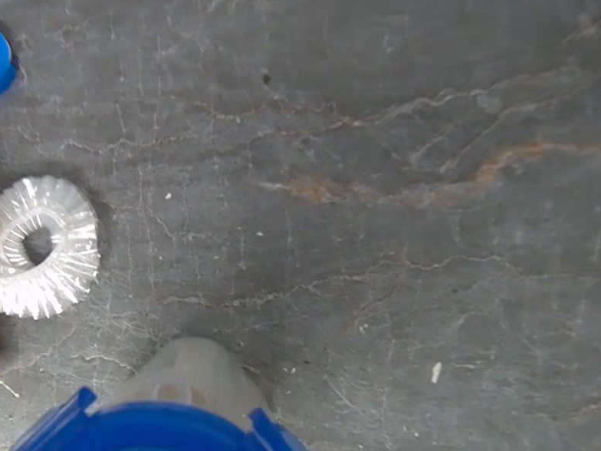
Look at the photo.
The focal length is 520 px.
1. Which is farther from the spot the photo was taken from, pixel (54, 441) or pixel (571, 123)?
pixel (571, 123)
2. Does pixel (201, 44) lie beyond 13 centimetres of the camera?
yes
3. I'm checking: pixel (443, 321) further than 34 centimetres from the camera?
no
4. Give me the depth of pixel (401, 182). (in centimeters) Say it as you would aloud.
twenty-six centimetres
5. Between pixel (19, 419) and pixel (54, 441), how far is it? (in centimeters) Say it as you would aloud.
sixteen centimetres
